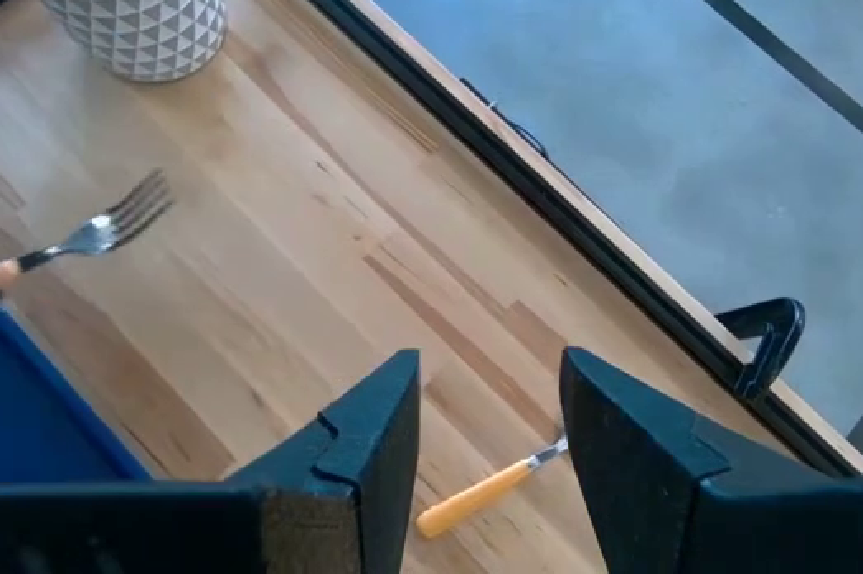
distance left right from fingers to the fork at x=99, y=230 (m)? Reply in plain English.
To line the gripper up with the fork at x=99, y=230, it needs to move 0.199 meters to the left.

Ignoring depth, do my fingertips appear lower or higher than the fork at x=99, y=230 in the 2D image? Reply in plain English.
The fingertips are lower in the 2D image.

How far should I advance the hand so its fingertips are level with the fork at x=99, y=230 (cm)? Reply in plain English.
To be level with the fork at x=99, y=230, the gripper must still advance 18.4 centimeters.

